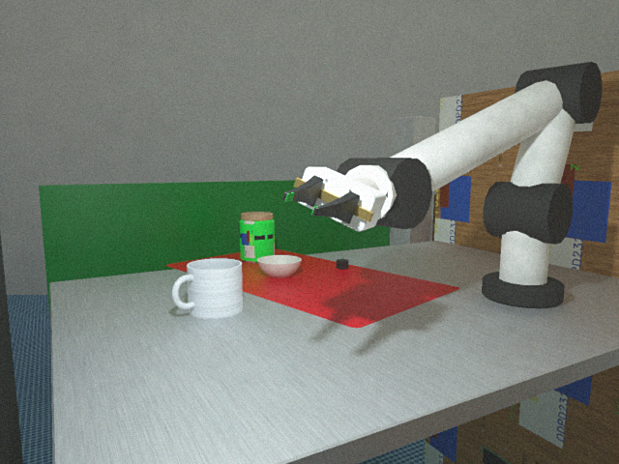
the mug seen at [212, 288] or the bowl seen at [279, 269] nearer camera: mug
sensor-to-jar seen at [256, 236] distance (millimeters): 1144
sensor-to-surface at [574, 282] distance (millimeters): 985
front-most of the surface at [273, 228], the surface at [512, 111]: surface at [512, 111]
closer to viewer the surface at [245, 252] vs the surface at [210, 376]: surface at [210, 376]
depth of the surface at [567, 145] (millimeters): 835
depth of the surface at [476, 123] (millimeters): 768
